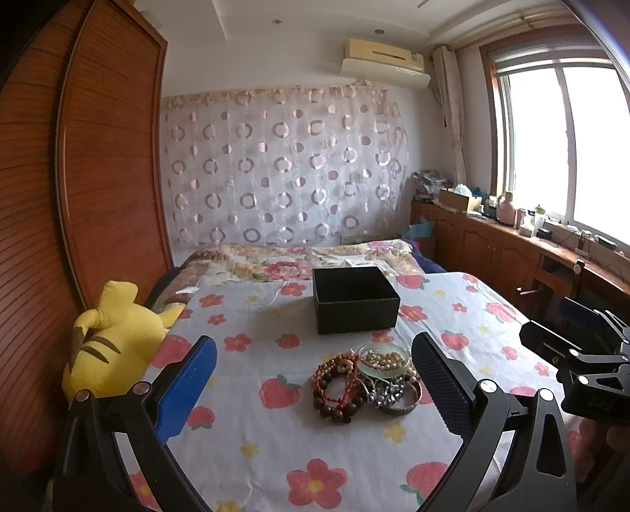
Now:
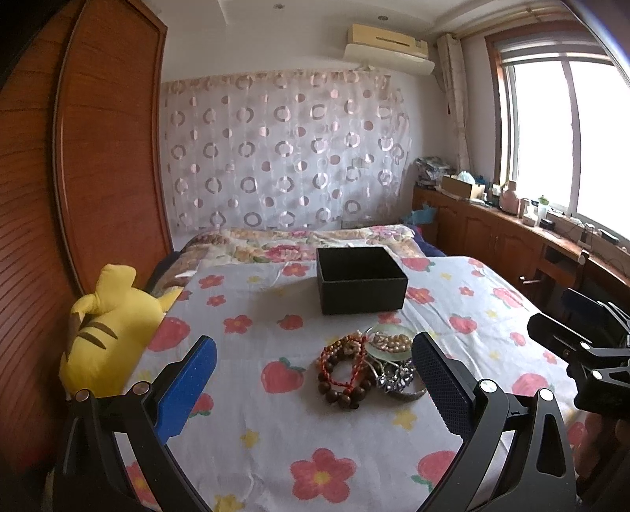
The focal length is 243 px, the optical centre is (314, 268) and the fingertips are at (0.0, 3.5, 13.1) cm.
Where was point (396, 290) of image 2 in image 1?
[389, 310]
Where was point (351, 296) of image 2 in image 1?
[344, 316]
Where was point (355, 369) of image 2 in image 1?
[348, 386]
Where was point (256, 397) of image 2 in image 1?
[255, 411]
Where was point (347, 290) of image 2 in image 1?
[342, 310]
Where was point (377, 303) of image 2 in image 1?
[371, 322]
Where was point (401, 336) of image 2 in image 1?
[393, 354]
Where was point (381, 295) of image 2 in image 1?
[374, 315]
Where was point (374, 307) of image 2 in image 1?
[367, 325]
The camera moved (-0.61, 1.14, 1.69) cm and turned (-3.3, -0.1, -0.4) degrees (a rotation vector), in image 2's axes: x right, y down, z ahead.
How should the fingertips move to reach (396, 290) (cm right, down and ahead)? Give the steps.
Same point in image 1: (389, 310)
Lens distortion: small
Corrected for the turn = (389, 310) rotated by (3.3, 0.1, 0.4) degrees = (389, 296)
Shift in x = 389 - 396 = -7 px, too small to triangulate
Depth: about 33.9 cm
Right of the camera: about 11.9 cm
Down from the camera: about 3.3 cm
From the fingertips = (right, down, depth) - fingertips = (11.9, 3.3, 33.9) - (0.0, 3.5, 13.1) = (11.9, -0.2, 20.8) cm
Would the fingertips close on that exact spot? no
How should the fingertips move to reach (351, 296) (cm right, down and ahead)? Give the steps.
Same point in image 1: (344, 316)
Lens distortion: small
Corrected for the turn = (344, 316) rotated by (3.3, 0.1, 0.4) degrees = (344, 302)
Shift in x = 344 - 351 = -7 px, too small to triangulate
Depth: about 33.9 cm
Right of the camera = (x - centre x) * depth / focal length = (351 - 314) * 33.9 / 243 = 5.2 cm
Down from the camera = (y - centre y) * depth / focal length = (296 - 268) * 33.9 / 243 = 3.9 cm
From the fingertips = (right, down, depth) - fingertips = (5.2, 3.9, 33.9) - (0.0, 3.5, 13.1) = (5.2, 0.4, 20.8) cm
Would the fingertips close on that exact spot? no
